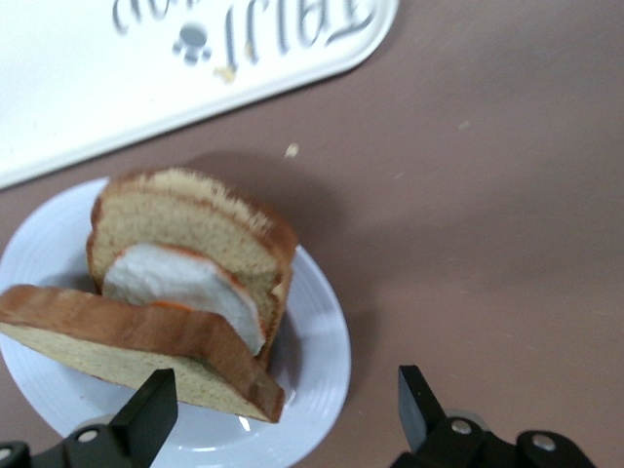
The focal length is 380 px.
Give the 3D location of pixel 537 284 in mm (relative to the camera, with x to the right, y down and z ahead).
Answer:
(137, 30, 230)

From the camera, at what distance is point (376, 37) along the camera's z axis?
18.8 cm

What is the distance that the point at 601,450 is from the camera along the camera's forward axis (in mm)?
263

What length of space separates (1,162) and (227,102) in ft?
0.474

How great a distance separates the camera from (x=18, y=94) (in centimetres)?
21.2

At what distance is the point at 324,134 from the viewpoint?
21.2 cm

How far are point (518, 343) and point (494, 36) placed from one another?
184 mm

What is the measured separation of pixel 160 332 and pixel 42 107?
15.9 centimetres

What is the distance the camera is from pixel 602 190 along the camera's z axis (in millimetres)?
210

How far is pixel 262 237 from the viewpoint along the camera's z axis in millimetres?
170

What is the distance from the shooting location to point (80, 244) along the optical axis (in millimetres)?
204

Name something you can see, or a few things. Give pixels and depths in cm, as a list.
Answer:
- white fried egg [180,278]: 17.8 cm

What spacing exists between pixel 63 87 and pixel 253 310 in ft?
0.539

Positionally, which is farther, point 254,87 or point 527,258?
point 527,258

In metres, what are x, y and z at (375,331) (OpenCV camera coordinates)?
(0.040, 0.063, 0.248)

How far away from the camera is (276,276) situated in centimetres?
17.9

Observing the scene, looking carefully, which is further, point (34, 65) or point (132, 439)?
point (34, 65)

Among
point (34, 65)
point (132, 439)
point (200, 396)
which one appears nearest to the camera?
point (132, 439)
